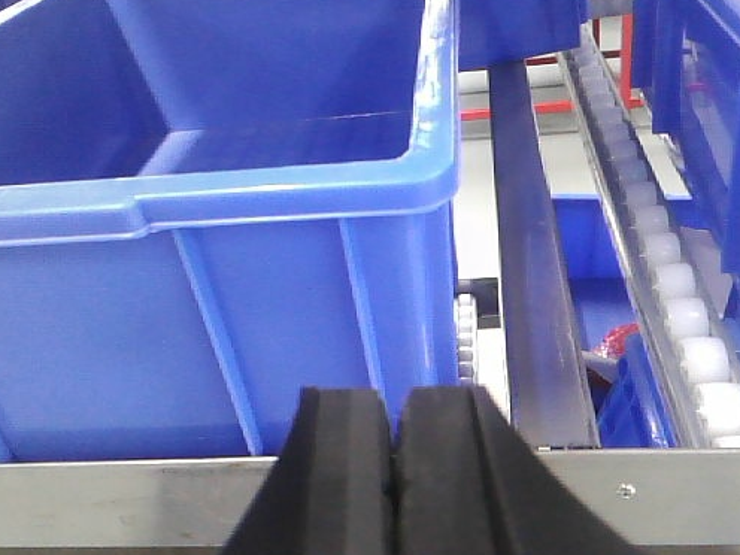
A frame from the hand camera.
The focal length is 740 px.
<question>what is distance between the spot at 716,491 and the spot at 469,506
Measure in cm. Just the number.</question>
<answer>30.1</answer>
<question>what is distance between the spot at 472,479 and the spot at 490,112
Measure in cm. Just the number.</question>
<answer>59.8</answer>
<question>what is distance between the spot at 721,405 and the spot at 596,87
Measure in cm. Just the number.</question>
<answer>41.0</answer>
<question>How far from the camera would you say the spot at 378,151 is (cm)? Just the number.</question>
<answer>65.4</answer>
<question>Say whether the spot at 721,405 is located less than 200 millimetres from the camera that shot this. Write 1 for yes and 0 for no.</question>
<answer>0</answer>
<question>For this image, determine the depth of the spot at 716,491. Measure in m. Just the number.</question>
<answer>0.341</answer>
